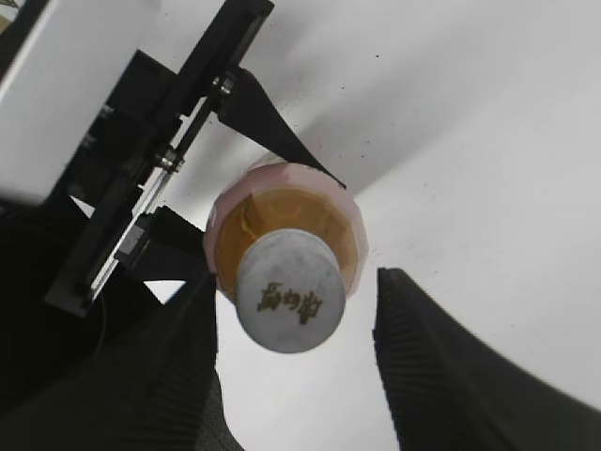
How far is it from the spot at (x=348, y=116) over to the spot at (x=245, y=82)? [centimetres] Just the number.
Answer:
15.2
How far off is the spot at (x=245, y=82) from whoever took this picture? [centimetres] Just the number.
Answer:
18.6
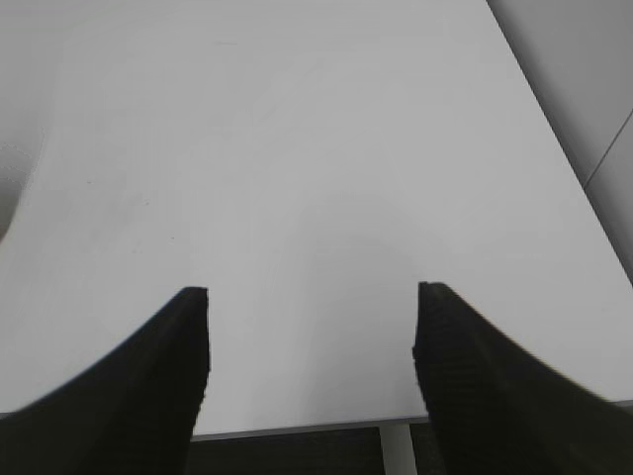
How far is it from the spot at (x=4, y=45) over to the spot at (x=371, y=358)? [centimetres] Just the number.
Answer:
58.0
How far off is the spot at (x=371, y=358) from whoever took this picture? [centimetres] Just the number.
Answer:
34.8
